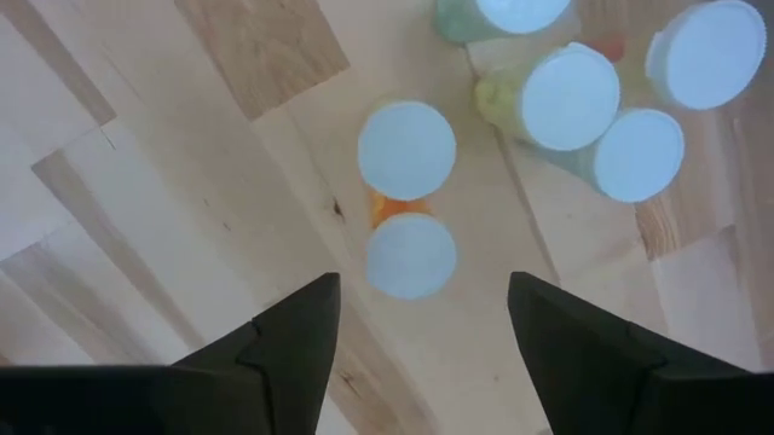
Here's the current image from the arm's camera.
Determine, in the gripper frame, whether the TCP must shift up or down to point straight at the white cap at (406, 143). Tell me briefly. The gripper should go up.
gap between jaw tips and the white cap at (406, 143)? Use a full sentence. The distance from the fingertips to the white cap at (406, 143) is 4.0 cm.
